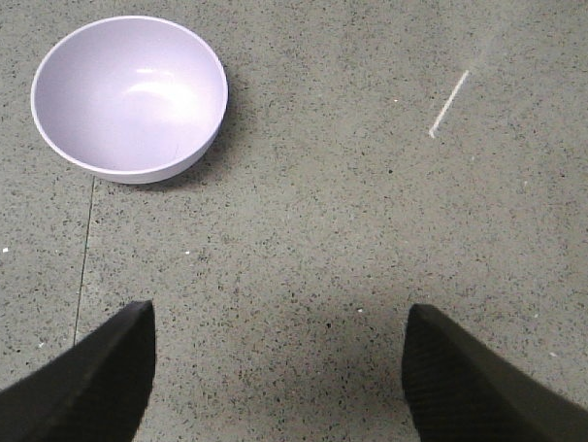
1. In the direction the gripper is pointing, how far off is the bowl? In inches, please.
11.8 inches
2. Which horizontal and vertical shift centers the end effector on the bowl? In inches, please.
Left: 4.7 inches, then up: 0.9 inches
